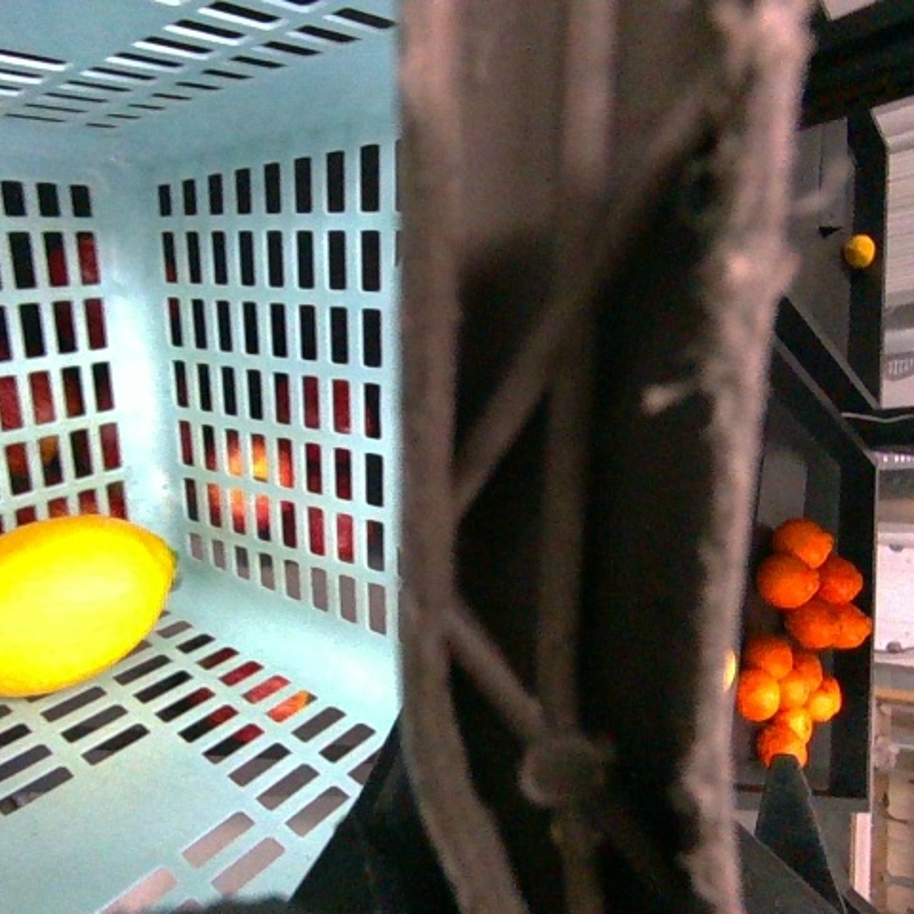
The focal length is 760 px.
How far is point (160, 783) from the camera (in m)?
0.246
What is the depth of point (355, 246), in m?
0.258
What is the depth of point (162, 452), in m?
0.338
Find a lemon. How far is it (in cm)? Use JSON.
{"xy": [42, 608], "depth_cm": 26.5}
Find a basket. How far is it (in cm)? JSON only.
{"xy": [105, 219], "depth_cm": 30.2}
